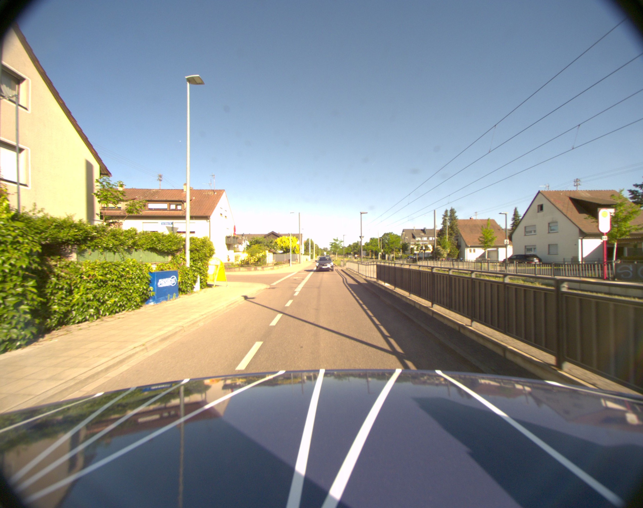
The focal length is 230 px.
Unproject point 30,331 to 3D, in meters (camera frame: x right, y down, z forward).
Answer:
(-5.12, 1.32, 3.96)

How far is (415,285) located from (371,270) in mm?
6056

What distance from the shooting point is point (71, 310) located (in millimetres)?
4752

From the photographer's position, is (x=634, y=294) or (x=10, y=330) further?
(x=634, y=294)

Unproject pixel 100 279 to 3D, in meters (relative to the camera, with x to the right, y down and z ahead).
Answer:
(-5.29, 0.55, 5.36)

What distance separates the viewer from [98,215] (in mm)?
11112

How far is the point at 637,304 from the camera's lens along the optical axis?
6.88m

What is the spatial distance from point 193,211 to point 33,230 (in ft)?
87.1

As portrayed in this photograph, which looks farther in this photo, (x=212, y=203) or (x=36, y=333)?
(x=212, y=203)

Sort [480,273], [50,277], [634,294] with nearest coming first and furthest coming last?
[50,277] < [634,294] < [480,273]

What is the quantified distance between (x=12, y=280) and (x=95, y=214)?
1002 cm

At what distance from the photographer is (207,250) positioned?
403 inches

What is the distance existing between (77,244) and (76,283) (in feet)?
2.85

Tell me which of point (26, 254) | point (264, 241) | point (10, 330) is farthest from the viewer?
point (264, 241)

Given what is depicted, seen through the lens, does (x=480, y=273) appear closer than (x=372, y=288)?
No

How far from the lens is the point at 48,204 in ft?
29.5

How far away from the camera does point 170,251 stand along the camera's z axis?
7860mm

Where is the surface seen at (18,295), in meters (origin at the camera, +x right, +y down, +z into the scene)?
(-4.82, 0.62, 3.58)

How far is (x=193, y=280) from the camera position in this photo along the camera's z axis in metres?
9.43

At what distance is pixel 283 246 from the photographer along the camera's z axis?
5710 centimetres

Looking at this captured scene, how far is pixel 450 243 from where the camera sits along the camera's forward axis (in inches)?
1477

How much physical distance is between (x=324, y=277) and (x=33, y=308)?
14.4m

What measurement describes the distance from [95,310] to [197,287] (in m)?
4.39
